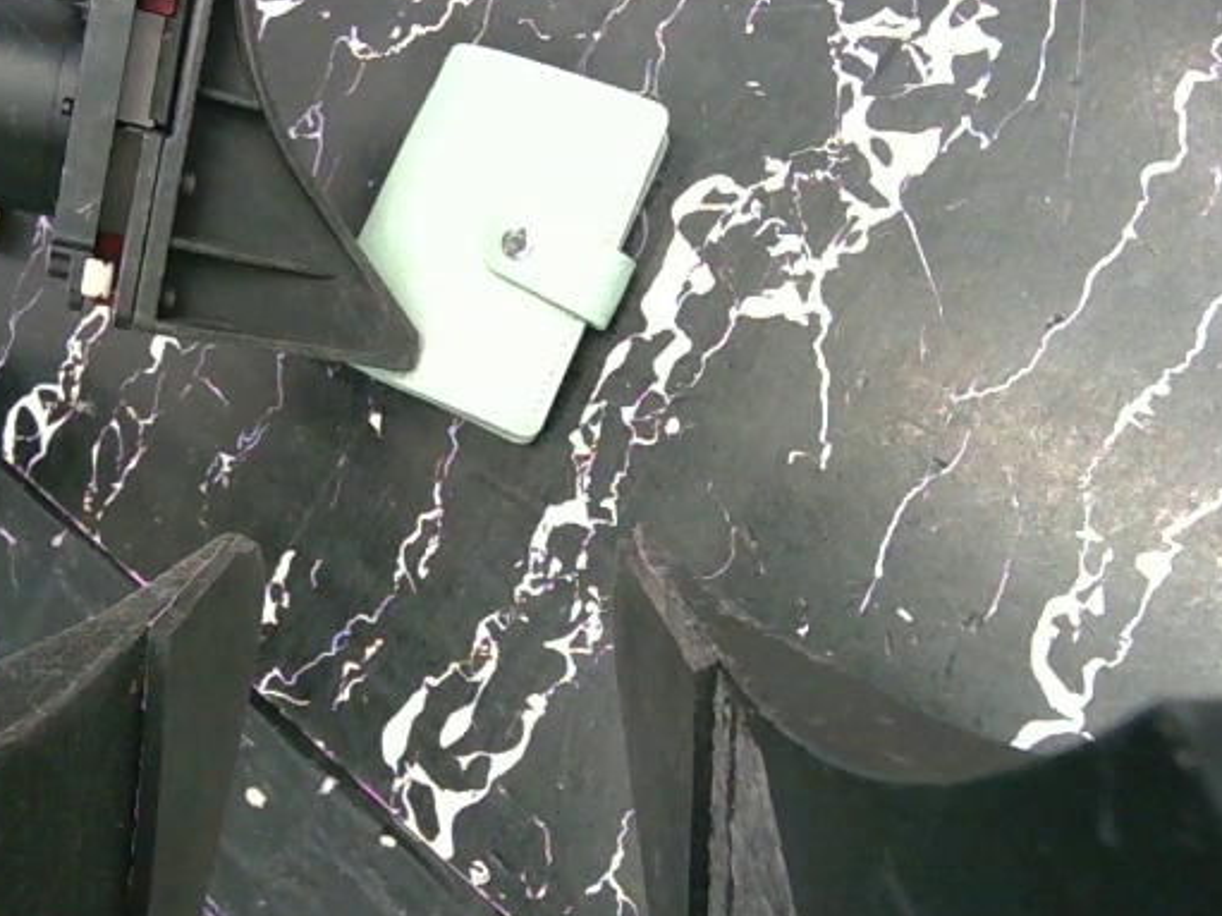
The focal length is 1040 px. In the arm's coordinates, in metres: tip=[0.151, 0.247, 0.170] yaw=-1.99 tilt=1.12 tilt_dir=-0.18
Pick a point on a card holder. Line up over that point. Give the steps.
Card holder: pixel (536, 144)
Where the gripper would land: (700, 595)
Offset right in the picture ≈ -0.036 m
Offset up in the picture ≈ 0.133 m
Picture right, in the arm's axes = (cos(yaw), sin(yaw)) = (cos(-1.99), sin(-1.99)) = (-0.407, -0.913)
Picture up, in the arm's axes = (-sin(yaw), cos(yaw)) = (0.913, -0.407)
Move = offset right × picture right + offset up × picture up = -0.036 × (-0.407, -0.913) + 0.133 × (0.913, -0.407) = (0.136, -0.021) m
Target = tip + move = (0.151, 0.247) + (0.136, -0.021) = (0.287, 0.226) m
Length of the move = √(0.136² + (-0.021)²) = 0.138 m
Lined up before moving (within 0.02 m)? 0.138 ≥ 0.02, so no
